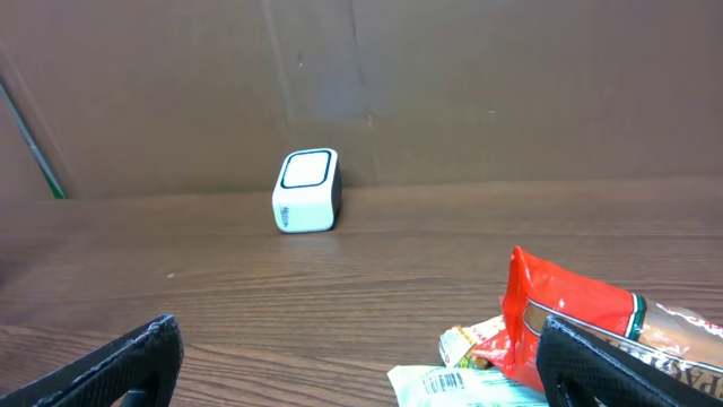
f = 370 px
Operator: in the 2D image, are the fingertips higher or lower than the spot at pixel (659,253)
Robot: lower
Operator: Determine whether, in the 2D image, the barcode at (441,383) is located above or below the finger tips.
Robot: below
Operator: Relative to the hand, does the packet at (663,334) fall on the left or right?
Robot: right
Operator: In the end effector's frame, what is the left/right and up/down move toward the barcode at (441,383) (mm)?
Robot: right by 48 millimeters and down by 115 millimeters
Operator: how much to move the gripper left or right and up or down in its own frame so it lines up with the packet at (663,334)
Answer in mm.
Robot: right by 151 millimeters and down by 63 millimeters
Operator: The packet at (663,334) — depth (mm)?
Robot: approx. 179 millimeters
